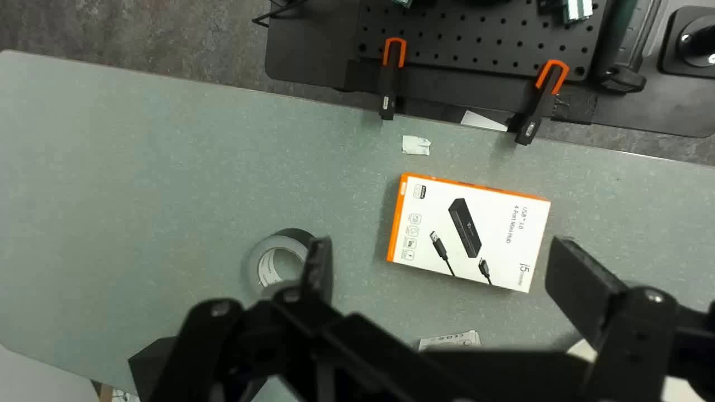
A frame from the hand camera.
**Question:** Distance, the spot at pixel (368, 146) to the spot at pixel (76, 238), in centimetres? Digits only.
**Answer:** 59.3

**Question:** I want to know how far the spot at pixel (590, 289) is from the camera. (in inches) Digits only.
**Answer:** 5.1

